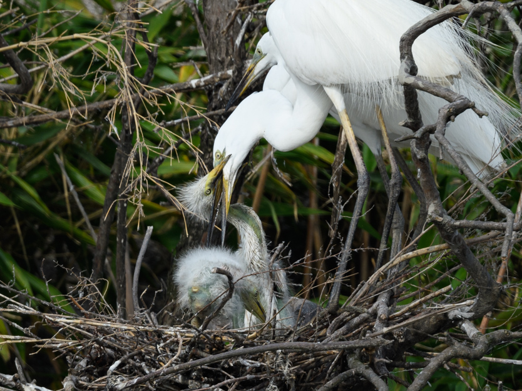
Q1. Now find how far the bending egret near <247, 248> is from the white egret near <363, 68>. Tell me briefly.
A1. About 1.1 feet.

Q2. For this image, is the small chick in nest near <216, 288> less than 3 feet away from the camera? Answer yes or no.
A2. no

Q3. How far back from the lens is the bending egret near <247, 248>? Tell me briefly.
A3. Roughly 5.2 feet from the viewpoint.

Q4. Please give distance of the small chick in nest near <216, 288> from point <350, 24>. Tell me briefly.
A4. Around 1.5 feet, point to point.

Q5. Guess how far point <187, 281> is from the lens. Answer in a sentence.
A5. The depth is 5.0 feet.

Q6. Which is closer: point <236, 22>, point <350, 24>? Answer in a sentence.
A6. Point <350, 24> is in front.

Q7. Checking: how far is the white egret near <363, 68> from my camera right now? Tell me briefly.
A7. 4.8 feet, roughly.

